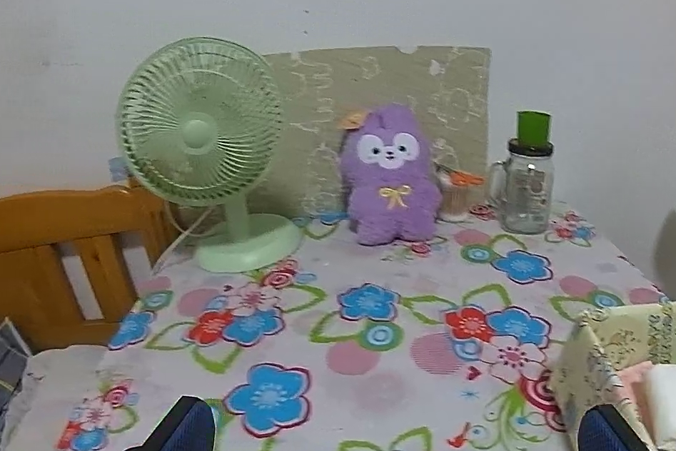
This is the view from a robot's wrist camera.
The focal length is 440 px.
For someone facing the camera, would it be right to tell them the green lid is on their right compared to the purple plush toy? no
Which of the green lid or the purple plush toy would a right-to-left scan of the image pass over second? the purple plush toy
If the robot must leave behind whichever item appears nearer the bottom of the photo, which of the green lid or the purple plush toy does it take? the green lid
